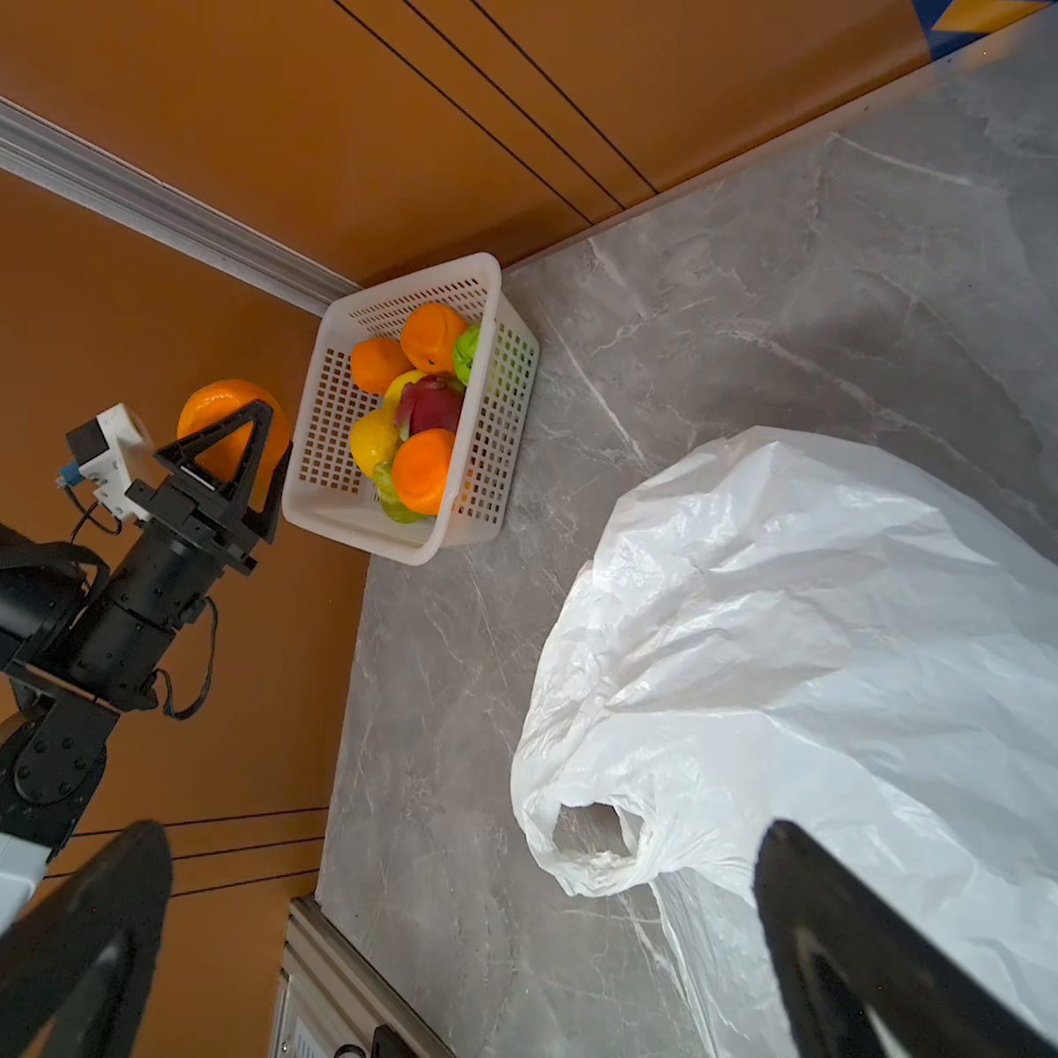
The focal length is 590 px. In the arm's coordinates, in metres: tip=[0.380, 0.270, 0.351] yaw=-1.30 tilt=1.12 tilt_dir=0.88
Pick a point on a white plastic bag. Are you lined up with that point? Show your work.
White plastic bag: pixel (823, 655)
Where the gripper would land, going straight down: (851, 794)
Offset right in the picture ≈ 0.000 m
Offset up in the picture ≈ 0.044 m
Picture right, in the arm's axes = (cos(yaw), sin(yaw)) = (cos(-1.30), sin(-1.30)) = (0.267, -0.964)
Picture up, in the arm's axes = (-sin(yaw), cos(yaw)) = (0.964, 0.267)
Move = offset right × picture right + offset up × picture up = 0.000 × (0.267, -0.964) + 0.044 × (0.964, 0.267) = (0.042, 0.012) m
New position = tip + move = (0.380, 0.270) + (0.042, 0.012) = (0.422, 0.282) m
Length of the move = √(0.042² + 0.012²) = 0.044 m
Lined up (within 0.02 m)? 0.044 ≥ 0.02, so no
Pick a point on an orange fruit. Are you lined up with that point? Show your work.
Orange fruit: pixel (423, 457)
Where the gripper would land, going straight down: (851, 794)
Offset right in the picture ≈ -0.298 m
Offset up in the picture ≈ 0.243 m
Picture right, in the arm's axes = (cos(yaw), sin(yaw)) = (cos(-1.30), sin(-1.30)) = (0.267, -0.964)
Picture up, in the arm's axes = (-sin(yaw), cos(yaw)) = (0.964, 0.267)
Move = offset right × picture right + offset up × picture up = -0.298 × (0.267, -0.964) + 0.243 × (0.964, 0.267) = (0.155, 0.352) m
New position = tip + move = (0.380, 0.270) + (0.155, 0.352) = (0.535, 0.622) m
Length of the move = √(0.155² + 0.352²) = 0.385 m
Lined up (within 0.02 m)? 0.385 ≥ 0.02, so no
